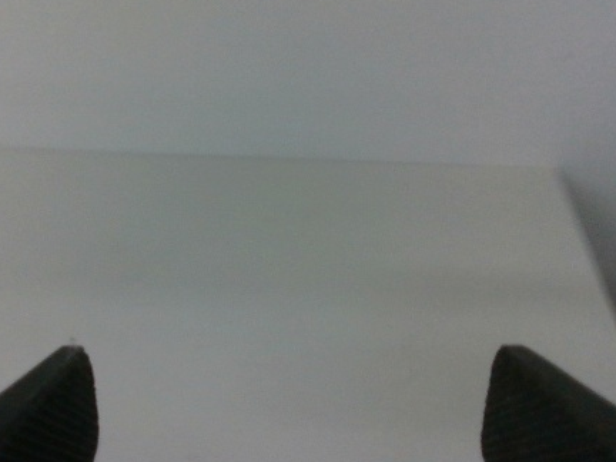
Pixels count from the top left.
Taking depth into account, what's the distance between the spot at pixel (44, 218) and the spot at pixel (39, 338)?
It comes to 5.8 inches.
Distance from camera to the spot at pixel (39, 338): does it exceed 10 inches? Answer yes or no.
Yes.
Not the pixel distance, the real one: how far is the spot at pixel (237, 342) from the spot at pixel (224, 419)?
Around 2.5 inches, point to point.
How far into the scene is the spot at pixel (318, 183), counting from the camera?
23.9 inches or so.
How far away from the viewer does the spot at pixel (163, 42) sit?
Maybe 22.0 inches.
Work out how far the spot at pixel (571, 150) is from the spot at pixel (163, 42).
My estimate is 15.3 inches.
If I'm looking through this camera, how far away is the spot at pixel (224, 419)?
The camera is 15.8 inches from the spot at pixel (224, 419).
From the camera's point of view, how much farther is the spot at pixel (571, 150) than the spot at pixel (237, 342)?
That's about 7.0 inches.
